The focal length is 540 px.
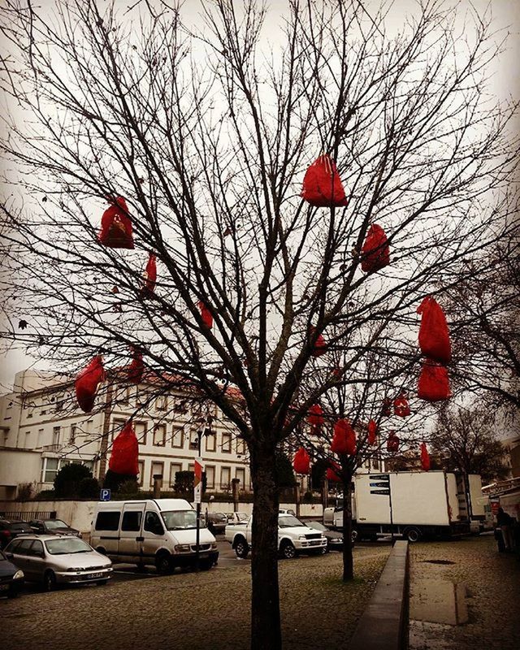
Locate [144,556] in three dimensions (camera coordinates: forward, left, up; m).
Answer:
(18.25, 3.93, -7.88)

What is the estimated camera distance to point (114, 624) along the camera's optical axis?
9398mm

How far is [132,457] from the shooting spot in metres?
5.84

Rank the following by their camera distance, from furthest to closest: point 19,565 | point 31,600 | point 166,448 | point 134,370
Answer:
1. point 166,448
2. point 19,565
3. point 31,600
4. point 134,370

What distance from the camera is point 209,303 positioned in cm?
639

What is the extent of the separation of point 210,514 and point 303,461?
30104 millimetres

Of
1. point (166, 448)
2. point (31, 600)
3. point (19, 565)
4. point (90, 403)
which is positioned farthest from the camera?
point (166, 448)

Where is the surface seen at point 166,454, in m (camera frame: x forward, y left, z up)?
(49.59, 8.66, -11.97)

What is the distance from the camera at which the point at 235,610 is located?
1029 cm

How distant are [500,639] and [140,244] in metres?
7.98

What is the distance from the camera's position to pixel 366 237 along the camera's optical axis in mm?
6066

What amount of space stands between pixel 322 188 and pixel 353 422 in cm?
896

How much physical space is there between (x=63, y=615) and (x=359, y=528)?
2269 centimetres

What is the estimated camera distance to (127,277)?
6480 millimetres

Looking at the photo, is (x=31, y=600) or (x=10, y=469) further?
(x=10, y=469)

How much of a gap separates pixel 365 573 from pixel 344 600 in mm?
4426

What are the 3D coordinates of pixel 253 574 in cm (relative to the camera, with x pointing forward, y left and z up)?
(623, 8, -290)

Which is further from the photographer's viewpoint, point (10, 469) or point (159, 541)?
point (10, 469)

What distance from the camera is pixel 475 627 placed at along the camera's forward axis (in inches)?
355

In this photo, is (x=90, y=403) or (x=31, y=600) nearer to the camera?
(x=90, y=403)

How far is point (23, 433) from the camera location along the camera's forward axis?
4794 cm

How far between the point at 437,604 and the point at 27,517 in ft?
102

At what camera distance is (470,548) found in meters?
23.7
